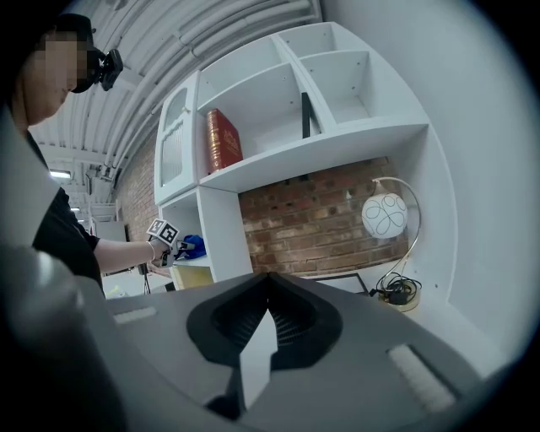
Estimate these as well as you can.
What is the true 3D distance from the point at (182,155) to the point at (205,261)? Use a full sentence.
Between the point at (182,155) and the point at (205,261), the distance is 37.7 cm.
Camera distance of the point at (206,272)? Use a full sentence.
The distance between the lens and the point at (206,272) is 55.4 cm.
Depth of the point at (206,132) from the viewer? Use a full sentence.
Measured from the camera, the point at (206,132) is 42.2 cm away.
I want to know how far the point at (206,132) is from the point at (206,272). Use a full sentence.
The actual distance between the point at (206,132) and the point at (206,272) is close to 62.8 cm.
